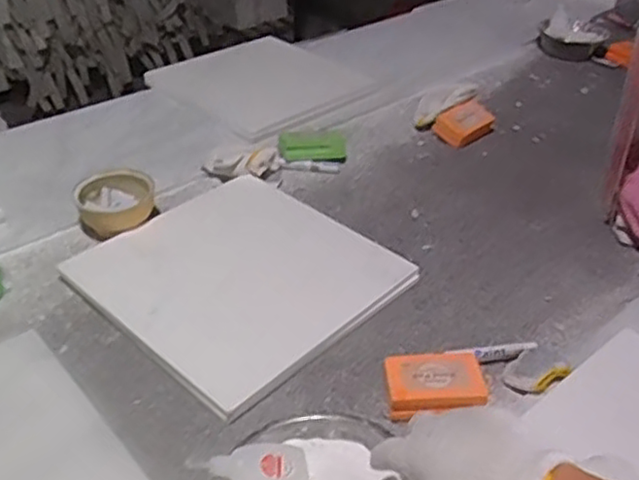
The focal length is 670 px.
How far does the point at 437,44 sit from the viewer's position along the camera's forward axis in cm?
139.1

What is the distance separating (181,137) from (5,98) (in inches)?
73.82

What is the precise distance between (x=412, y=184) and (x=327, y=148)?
13.6 cm

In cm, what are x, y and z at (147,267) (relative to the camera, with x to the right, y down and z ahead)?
(-20.2, 3.2, 78.2)

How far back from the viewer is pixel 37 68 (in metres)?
2.521

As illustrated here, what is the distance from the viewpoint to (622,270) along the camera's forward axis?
82.9 centimetres

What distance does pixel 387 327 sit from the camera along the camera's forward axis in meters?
0.735

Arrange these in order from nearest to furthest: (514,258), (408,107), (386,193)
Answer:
1. (514,258)
2. (386,193)
3. (408,107)

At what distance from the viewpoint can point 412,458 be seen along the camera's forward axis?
1.444ft

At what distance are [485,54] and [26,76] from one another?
1.910 metres

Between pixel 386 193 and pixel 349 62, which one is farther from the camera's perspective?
pixel 349 62

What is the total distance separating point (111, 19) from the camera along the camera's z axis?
103.78 inches

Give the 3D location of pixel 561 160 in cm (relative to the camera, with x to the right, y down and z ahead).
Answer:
(36.9, -12.1, 101.8)

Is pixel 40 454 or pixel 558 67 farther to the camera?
pixel 558 67

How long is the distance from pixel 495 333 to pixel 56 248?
529 mm

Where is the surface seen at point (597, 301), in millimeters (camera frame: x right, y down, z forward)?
(326, 72, 783)

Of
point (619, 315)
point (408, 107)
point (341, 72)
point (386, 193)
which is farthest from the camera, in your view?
point (341, 72)

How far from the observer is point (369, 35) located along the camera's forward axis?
1359 mm

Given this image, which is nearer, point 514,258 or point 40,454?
point 40,454

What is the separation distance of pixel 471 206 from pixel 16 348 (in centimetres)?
60.7

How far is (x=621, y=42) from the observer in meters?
1.349

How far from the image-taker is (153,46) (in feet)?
8.915

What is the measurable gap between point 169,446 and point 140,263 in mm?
250
